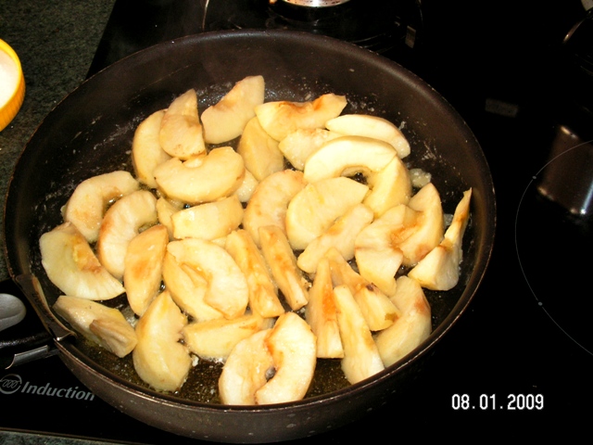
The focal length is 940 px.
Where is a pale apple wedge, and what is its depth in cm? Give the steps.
Pixel: (445, 253)
Opposite edges: (429, 288), (471, 189)
Span in the image = sqrt((471 - 429)^2 + (288 - 189)^2) = 108 px
True span: about 6.0 cm
Depth = focal length * true span / span in the image = 940 * 6.0 / 108 = 52.2 cm
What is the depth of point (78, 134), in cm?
59.4
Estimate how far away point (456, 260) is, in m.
0.533
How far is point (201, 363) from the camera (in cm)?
51.5
